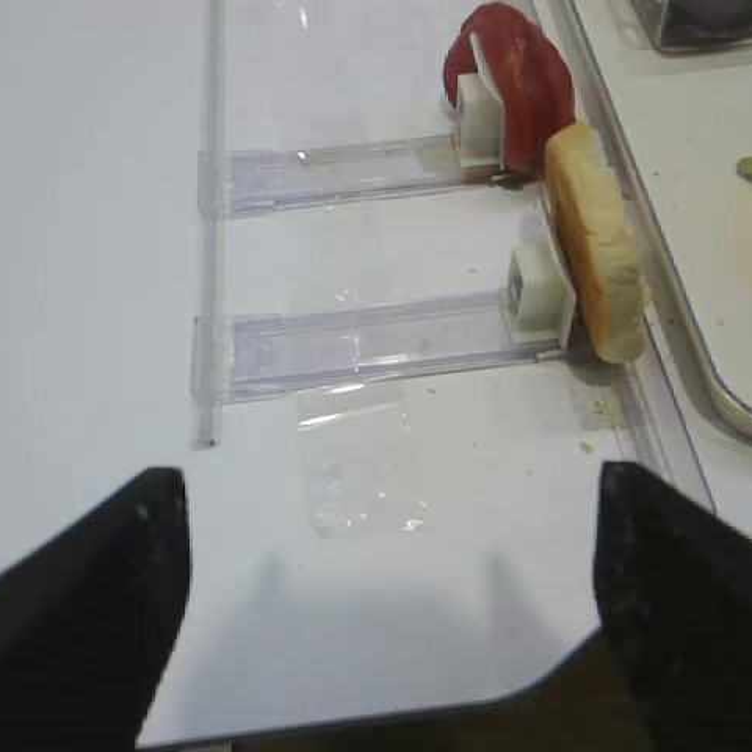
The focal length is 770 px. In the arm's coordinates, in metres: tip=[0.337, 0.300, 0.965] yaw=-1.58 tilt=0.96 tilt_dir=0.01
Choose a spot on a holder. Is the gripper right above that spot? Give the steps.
Holder: pixel (339, 163)
Going straight down, the gripper lands at: (397, 666)
Offset right in the image ≈ -0.021 m
Offset up in the image ≈ 0.197 m
Image right, in the arm's axes = (cos(yaw), sin(yaw)) = (cos(-1.58), sin(-1.58)) = (-0.009, -1.000)
Image up, in the arm's axes = (-sin(yaw), cos(yaw)) = (1.000, -0.009)
Move = offset right * image right + offset up * image up = -0.021 * (-0.009, -1.000) + 0.197 * (1.000, -0.009) = (0.197, 0.019) m
New position = tip + move = (0.337, 0.300) + (0.197, 0.019) = (0.534, 0.319) m
Length of the move = sqrt(0.197^2 + 0.019^2) = 0.198 m
Lined up (within 0.02 m)? 0.198 >= 0.02, so no
